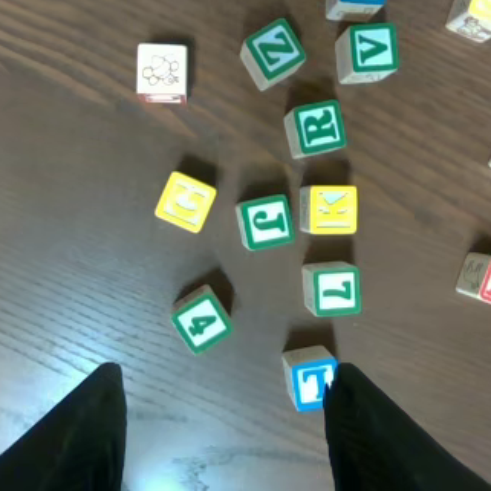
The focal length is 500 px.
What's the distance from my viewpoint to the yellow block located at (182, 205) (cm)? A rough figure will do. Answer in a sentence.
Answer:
The yellow block located at (182, 205) sits 31 centimetres from the camera.
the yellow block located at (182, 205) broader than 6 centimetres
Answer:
No.
